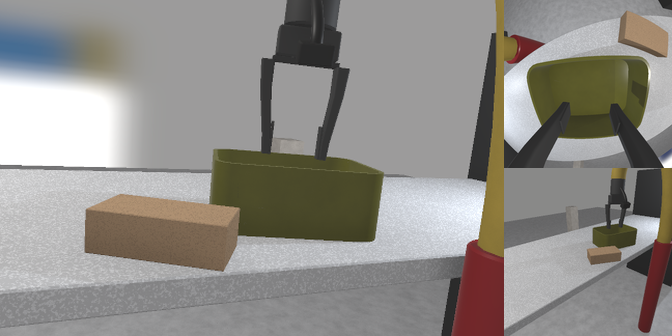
Figure out whether the bin at (590, 91) or the box at (643, 35) is nearer the camera. -> The box
Which is nearer to the camera, would you say: the point at (572, 112) or the point at (584, 123)? -> The point at (584, 123)
Which is nearer to the camera, would you say: the point at (525, 11) or the point at (576, 81)? -> The point at (576, 81)
What's nearer the camera in this picture, the point at (566, 92) or the point at (637, 8)? -> The point at (566, 92)
what depth is the point at (570, 95) at
Answer in m. -> 0.215 metres
